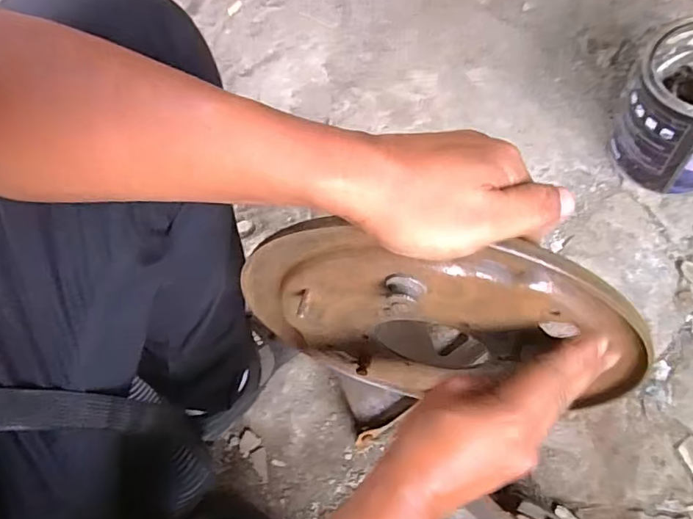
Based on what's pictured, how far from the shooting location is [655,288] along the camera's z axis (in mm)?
609

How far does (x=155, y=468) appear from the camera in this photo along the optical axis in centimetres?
52.2

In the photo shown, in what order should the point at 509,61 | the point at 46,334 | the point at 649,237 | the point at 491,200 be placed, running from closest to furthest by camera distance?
the point at 491,200 → the point at 46,334 → the point at 649,237 → the point at 509,61

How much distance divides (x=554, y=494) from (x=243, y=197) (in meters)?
0.528

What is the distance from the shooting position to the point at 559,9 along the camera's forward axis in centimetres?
78.4

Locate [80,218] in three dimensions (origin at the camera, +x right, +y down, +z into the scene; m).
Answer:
(-0.166, -0.025, 0.327)

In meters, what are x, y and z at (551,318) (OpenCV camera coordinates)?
(0.127, 0.037, 0.296)

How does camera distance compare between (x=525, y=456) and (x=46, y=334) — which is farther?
(x=46, y=334)

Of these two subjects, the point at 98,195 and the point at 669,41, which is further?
the point at 669,41

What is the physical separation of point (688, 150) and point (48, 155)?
0.628 m

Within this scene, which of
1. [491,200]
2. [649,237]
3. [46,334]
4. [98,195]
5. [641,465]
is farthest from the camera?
[649,237]

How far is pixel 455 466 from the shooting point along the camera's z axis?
269 millimetres

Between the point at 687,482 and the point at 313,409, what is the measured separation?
45.8cm

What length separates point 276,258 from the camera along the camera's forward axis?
0.364 m

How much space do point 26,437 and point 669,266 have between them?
0.696 m

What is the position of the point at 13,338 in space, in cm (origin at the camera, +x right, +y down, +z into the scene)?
(-20.9, 5.1, 32.4)

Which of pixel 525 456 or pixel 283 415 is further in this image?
pixel 283 415

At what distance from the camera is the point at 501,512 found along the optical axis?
20.24 inches

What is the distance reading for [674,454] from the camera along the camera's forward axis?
55.8 cm

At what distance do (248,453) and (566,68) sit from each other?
713 millimetres

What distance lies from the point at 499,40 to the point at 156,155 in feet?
2.267

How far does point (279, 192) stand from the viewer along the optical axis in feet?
0.814

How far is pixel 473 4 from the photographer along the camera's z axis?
2.623 feet
